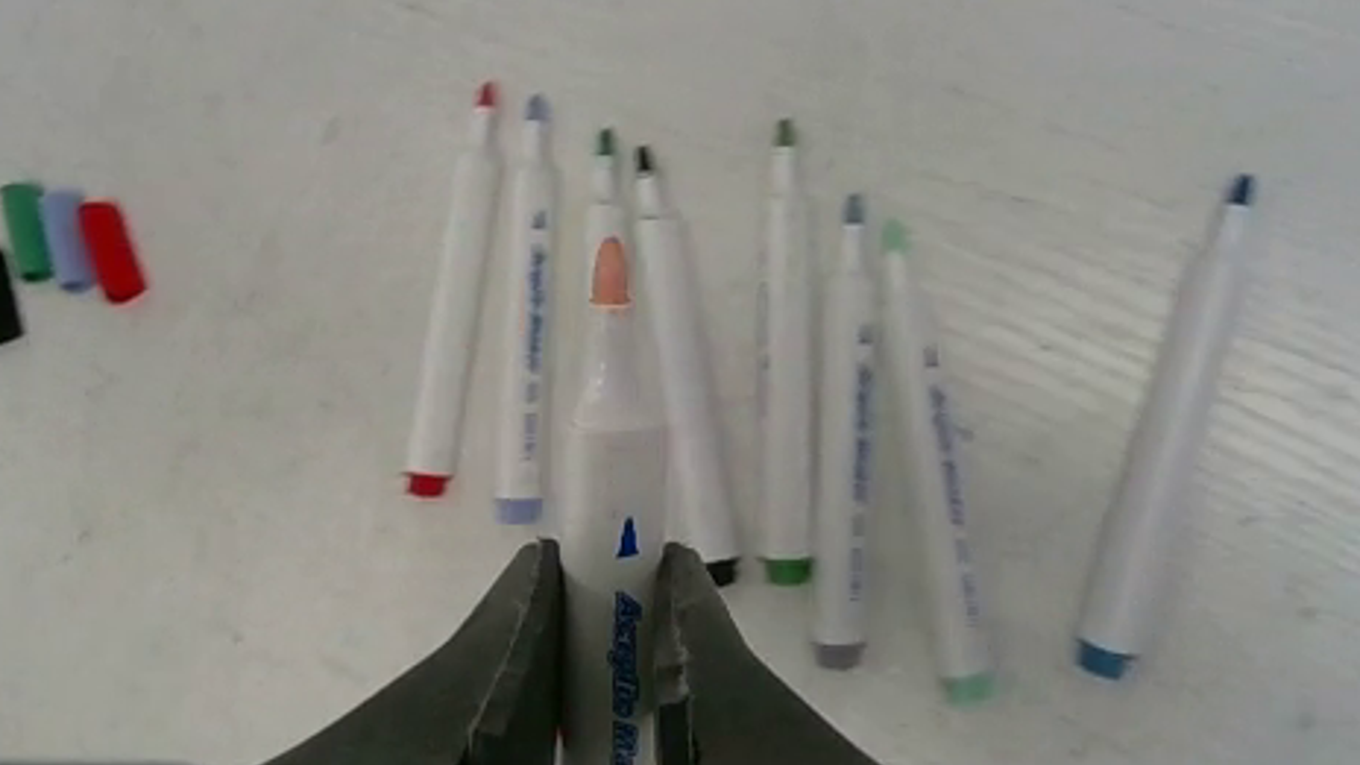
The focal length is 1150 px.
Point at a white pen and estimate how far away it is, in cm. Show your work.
Pixel: (1138, 540)
Endpoints: (1104, 674), (1231, 186)
Size in pixels = √((1231 − 1104)² + (674 − 186)²) = 504 px
True size ≈ 11.1 cm
Distance from the camera = focal length × true size / size in pixels = 1150 × 11.1 / 504 = 25.3 cm
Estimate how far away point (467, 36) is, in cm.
31.5
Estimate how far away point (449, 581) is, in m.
0.317
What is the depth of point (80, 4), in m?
0.363
